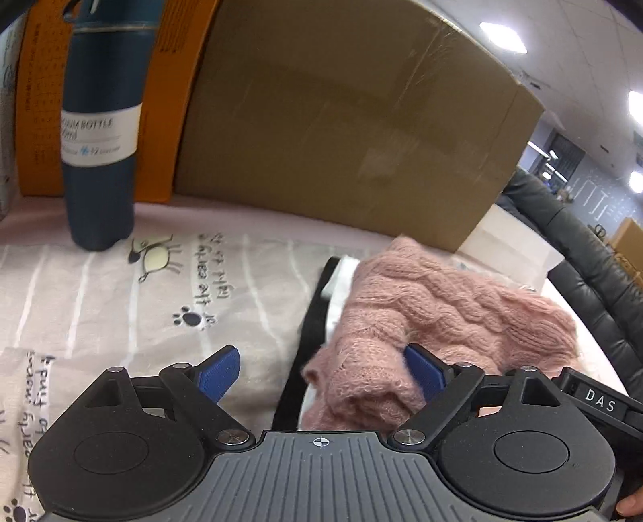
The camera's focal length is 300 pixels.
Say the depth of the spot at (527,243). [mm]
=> approximately 452 millimetres
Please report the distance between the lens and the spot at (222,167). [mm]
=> approximately 279 millimetres
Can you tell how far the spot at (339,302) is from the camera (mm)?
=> approximately 220 millimetres
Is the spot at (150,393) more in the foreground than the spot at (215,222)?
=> yes
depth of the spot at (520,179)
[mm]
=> approximately 1370 millimetres
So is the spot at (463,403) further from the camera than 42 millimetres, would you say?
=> yes
